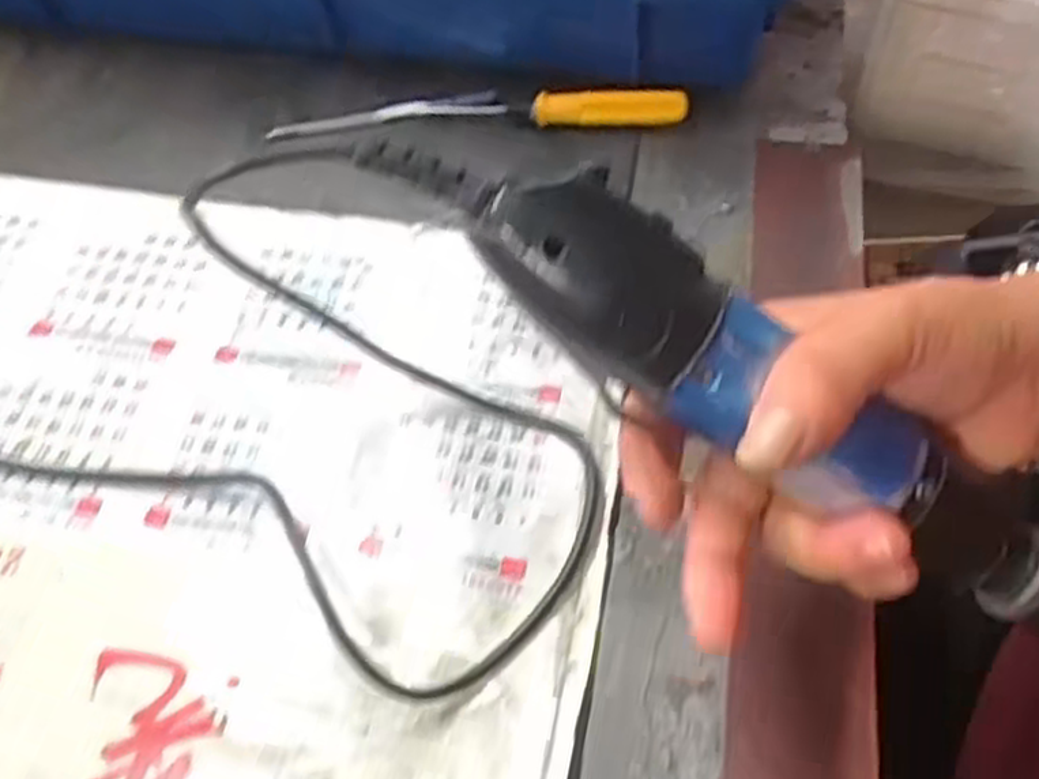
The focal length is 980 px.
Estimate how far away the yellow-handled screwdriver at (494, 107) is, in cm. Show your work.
Opposite edges: (278, 126), (688, 113)
Real span across the view: about 19.3 cm
Span in pixels = sqrt((688 - 278)^2 + (126 - 113)^2) = 410 px
Depth = focal length * real span / span in pixels = 980 * 19.3 / 410 = 46.1 cm
